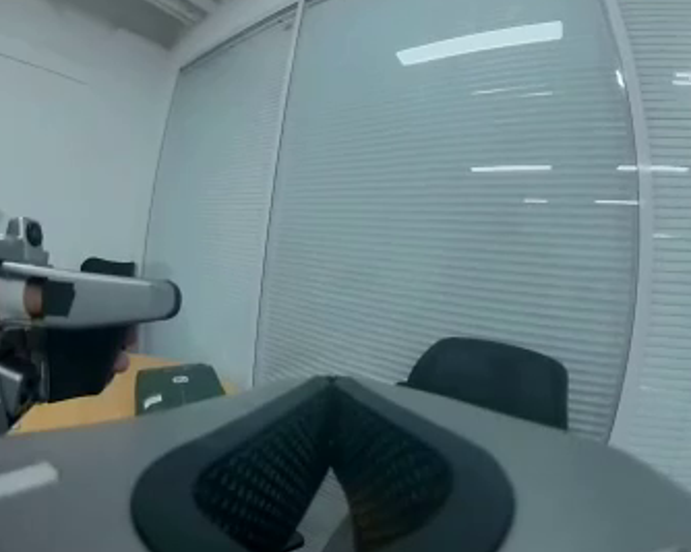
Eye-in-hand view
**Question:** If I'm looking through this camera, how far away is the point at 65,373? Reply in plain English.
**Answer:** The depth at the point at 65,373 is 14.5 centimeters.

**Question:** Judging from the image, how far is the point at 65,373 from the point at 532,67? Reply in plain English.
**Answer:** A straight line from the point at 65,373 to the point at 532,67 would be 98.8 centimeters long.

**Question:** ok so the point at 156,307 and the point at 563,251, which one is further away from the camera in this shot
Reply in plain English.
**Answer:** Ranking the point at 156,307 and the point at 563,251 by depth, the farther comes out as the point at 563,251.

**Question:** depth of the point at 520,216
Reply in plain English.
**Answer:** The range from the camera to the point at 520,216 is 66.4 centimeters.

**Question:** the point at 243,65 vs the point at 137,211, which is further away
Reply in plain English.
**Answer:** Of the point at 243,65 and the point at 137,211, the one sitting further away is the point at 137,211.

